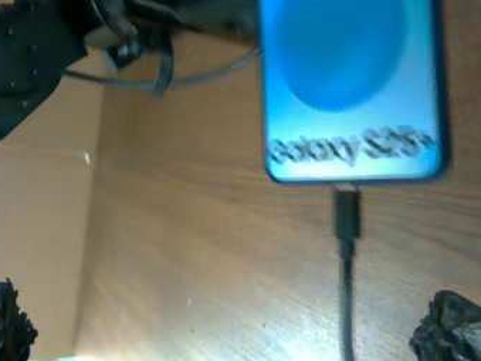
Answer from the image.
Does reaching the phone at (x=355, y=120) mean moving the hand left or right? Right
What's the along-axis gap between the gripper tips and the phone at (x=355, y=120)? 8.4 cm
